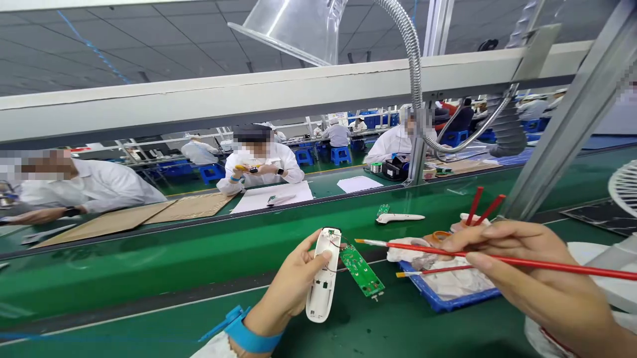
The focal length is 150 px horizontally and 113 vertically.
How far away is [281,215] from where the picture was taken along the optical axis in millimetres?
645

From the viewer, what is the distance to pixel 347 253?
0.246 meters

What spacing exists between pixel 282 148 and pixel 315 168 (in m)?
4.674

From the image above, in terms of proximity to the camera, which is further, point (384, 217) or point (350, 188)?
point (350, 188)

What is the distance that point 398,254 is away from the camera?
30.2cm

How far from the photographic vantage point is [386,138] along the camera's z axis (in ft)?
3.622

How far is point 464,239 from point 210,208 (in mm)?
920

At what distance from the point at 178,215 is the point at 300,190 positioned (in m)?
0.596

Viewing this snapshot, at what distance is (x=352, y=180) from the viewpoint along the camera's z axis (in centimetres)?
90.0

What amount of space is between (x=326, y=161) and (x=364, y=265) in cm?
538.0

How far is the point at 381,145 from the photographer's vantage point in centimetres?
113.8

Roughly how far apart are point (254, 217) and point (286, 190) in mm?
265

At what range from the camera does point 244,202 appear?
777 millimetres

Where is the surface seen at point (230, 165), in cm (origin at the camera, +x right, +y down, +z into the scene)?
(-53.1, -10.4, 92.6)

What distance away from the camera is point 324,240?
260 mm

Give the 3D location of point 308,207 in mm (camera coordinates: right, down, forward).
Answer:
(-46, 168, 664)

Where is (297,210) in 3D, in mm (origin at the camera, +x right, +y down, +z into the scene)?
(-89, 182, 649)

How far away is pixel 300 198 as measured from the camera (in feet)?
2.426

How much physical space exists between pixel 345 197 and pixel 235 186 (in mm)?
588
